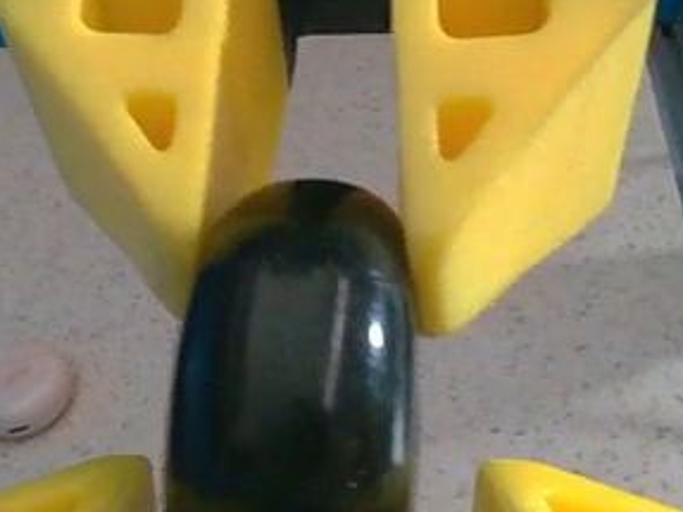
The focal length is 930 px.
**Question:** Estimate, in the real 3D scene, the distance from the spot at pixel (5, 15) to the spot at pixel (591, 141). I need it in centimetres.
**Answer:** 5.9 centimetres

**Question:** Please verify whether the lens is less than 6 centimetres from the spot at pixel (5, 15).
**Answer:** no

**Question:** How far from the camera would you say the spot at pixel (591, 141) is (centimetres)?
**Answer:** 9.1 centimetres

**Question:** The spot at pixel (662, 425) and the spot at pixel (543, 144): which of them is farther from the lens?
**Answer:** the spot at pixel (662, 425)

